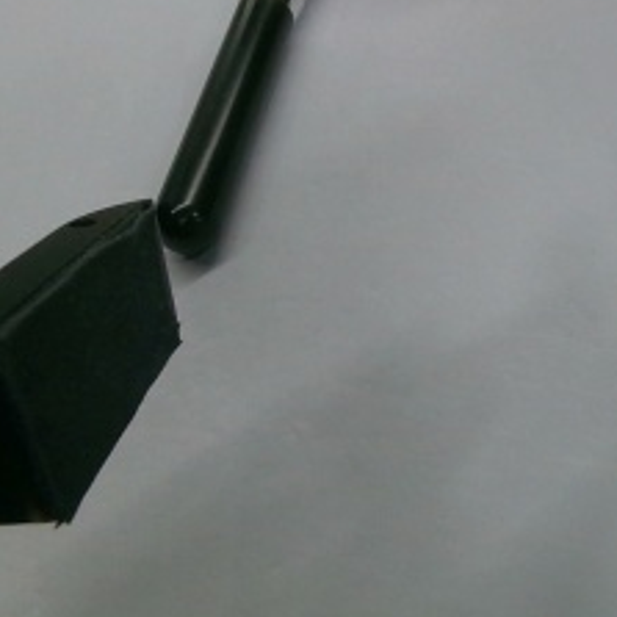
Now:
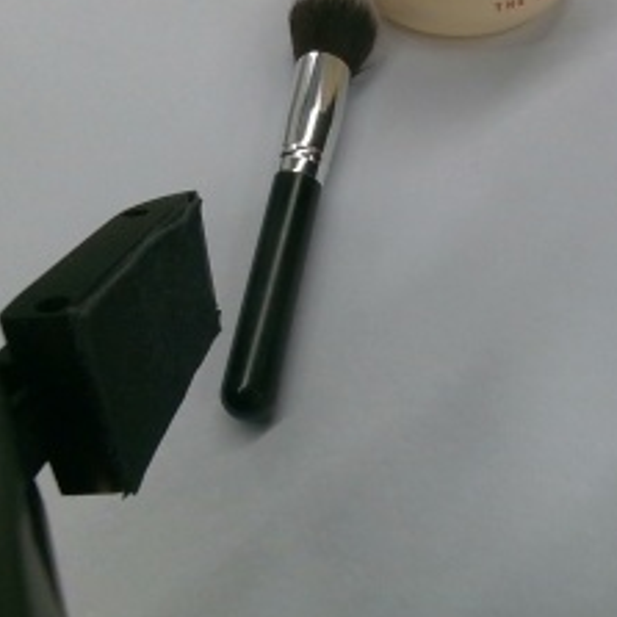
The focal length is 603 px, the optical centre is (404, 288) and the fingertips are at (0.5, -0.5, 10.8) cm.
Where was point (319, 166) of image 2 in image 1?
out of view
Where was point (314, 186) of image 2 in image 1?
[285, 14]
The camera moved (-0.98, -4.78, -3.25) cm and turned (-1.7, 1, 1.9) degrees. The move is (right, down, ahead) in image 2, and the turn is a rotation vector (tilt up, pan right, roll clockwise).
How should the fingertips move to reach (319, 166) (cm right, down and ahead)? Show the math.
Match in image 1: out of view, so can't triangulate
Depth by eye ~ 20.6 cm
Right of the camera = (x - centre x) * depth / focal length = (319 - 404) * 20.6 / 603 = -2.9 cm
Down from the camera = (y - centre y) * depth / focal length = (166 - 288) * 20.6 / 603 = -4.2 cm
Offset = (right, down, depth) - fingertips = (-2.9, -4.2, 20.6) - (0.5, -0.5, 10.8) = (-3.4, -3.7, 9.8) cm
Between the fingers? no
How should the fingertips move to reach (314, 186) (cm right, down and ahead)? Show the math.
Match in image 1: (285, 14)
Lens distortion: small
Without the rotation = (285, 14) rotated by (1.7, -1, -1.9) degrees = (263, -5)
Parallax in y = -5 - 186 = -191 px
Pixels from centre = -5 - 288 = -293 px
Depth = (focal length * move down - pixels from centre * move ahead) / parallax = (603 * (-4.78) - (-293) * (-3.25)) / (-191) = (-2882.34 - 952.25) / (-191) = -3834.59 / (-191) = 20.1 cm
Right of the camera = (x - centre x) * depth / focal length = (314 - 404) * 20.1 / 603 = -3.0 cm
Down from the camera = (y - centre y) * depth / focal length = (186 - 288) * 20.1 / 603 = -3.4 cm
Offset = (right, down, depth) - fingertips = (-3.0, -3.4, 20.1) - (0.5, -0.5, 10.8) = (-3.5, -2.9, 9.3) cm
Between the fingers? no
